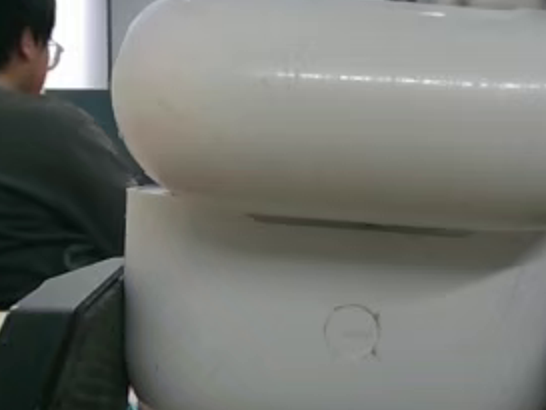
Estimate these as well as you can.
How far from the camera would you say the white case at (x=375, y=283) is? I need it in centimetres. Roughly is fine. 8 centimetres
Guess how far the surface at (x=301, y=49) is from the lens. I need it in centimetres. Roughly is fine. 8 centimetres
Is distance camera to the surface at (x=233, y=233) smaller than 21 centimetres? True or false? True
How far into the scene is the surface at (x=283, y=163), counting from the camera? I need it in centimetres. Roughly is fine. 8 centimetres
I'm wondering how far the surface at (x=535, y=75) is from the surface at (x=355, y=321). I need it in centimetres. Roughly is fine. 3 centimetres
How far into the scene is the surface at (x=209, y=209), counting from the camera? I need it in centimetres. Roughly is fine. 8 centimetres
